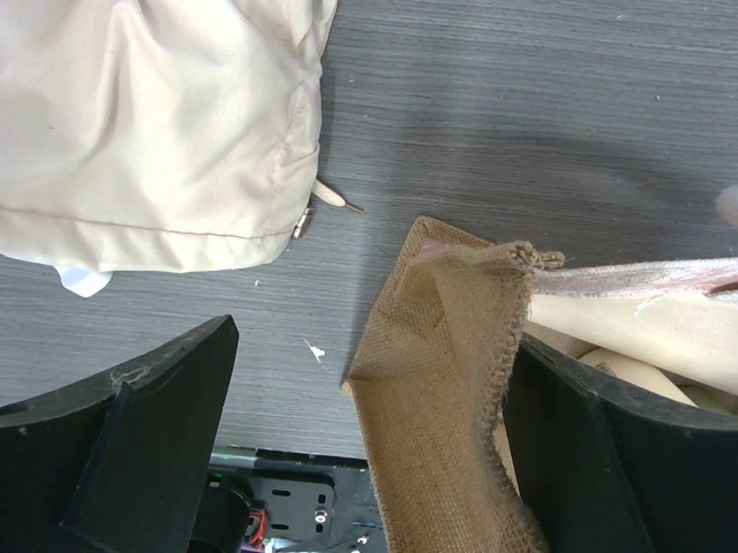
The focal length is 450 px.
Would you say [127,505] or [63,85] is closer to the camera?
[127,505]

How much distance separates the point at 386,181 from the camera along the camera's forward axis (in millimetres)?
297

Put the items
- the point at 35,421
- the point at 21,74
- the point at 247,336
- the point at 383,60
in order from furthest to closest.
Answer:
1. the point at 247,336
2. the point at 383,60
3. the point at 21,74
4. the point at 35,421

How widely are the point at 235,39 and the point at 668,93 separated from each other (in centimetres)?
25.5

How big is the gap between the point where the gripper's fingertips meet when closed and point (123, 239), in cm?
16.1

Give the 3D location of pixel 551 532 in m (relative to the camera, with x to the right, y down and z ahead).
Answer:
(0.042, 0.059, 0.103)

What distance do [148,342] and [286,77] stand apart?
0.23 meters

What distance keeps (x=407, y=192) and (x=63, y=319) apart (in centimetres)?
27.4

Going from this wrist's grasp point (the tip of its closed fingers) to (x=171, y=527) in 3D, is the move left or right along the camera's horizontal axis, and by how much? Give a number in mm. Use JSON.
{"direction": "left", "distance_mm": 42}

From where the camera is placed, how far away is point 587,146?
286 millimetres

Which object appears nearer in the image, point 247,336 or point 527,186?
point 527,186

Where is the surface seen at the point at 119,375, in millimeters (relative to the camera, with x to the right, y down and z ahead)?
(-52, 20, 92)

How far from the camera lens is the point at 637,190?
0.29 meters

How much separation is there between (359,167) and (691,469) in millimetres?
258

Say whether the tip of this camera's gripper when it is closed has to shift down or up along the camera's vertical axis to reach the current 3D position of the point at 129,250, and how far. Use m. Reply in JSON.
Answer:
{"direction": "up", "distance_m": 0.032}

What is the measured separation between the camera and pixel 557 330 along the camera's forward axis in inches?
12.67

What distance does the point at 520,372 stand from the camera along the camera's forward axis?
12.5 centimetres

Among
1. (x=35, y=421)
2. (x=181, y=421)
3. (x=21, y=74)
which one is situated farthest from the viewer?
(x=21, y=74)

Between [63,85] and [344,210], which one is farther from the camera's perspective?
[344,210]

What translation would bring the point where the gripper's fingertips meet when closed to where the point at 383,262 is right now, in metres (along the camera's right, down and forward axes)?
(0.012, -0.028, 0.168)

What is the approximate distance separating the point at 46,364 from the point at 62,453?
0.36 metres

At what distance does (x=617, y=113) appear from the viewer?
27.9cm

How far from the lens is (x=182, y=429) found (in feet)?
0.35

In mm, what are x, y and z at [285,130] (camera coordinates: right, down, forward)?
(-48, -84, 256)

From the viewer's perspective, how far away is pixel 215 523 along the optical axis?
340 mm

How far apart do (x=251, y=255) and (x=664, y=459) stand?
254 mm

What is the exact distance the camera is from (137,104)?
0.23 m
